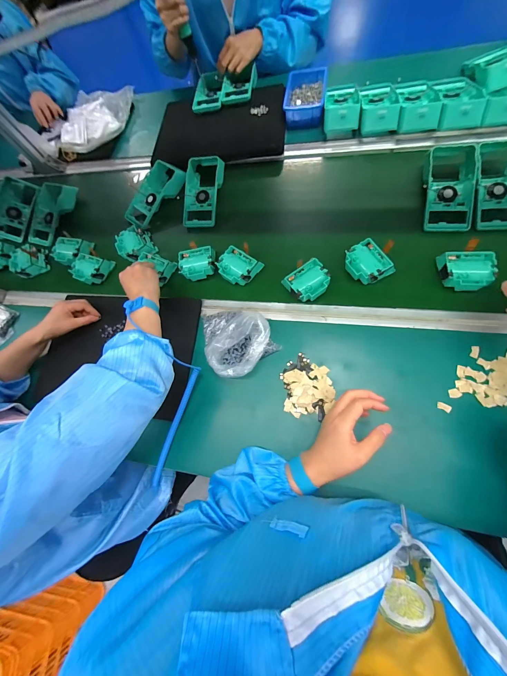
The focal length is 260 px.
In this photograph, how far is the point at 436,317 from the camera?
0.47 metres

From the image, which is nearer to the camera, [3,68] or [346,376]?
[346,376]

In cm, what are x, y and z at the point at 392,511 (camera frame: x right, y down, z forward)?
(16.2, 20.2, 30.6)

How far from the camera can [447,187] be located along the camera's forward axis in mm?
529

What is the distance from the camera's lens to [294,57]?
76.7 centimetres

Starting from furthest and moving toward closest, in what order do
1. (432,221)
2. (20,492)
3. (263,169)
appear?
(263,169) > (432,221) > (20,492)

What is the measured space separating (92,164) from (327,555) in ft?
3.65

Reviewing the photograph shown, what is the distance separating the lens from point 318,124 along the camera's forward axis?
2.222ft

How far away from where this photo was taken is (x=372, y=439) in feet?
1.19

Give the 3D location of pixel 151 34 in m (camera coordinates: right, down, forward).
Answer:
(-0.300, -0.897, 0.780)

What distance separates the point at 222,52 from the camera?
72.6 centimetres

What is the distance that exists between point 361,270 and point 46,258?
2.650 ft

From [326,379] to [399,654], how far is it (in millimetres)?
327

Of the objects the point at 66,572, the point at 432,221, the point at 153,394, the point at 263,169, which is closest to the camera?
the point at 153,394

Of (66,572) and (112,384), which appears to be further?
(66,572)

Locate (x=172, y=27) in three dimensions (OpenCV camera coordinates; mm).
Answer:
(-192, -736, 626)

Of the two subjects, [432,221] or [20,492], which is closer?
[20,492]

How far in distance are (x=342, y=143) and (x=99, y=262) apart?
664 millimetres

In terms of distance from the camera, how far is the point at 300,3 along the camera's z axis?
714 millimetres

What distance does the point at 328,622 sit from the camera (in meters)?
0.18

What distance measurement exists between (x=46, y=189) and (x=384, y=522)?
107.7 centimetres

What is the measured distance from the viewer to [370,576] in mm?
205

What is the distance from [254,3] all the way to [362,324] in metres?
0.90
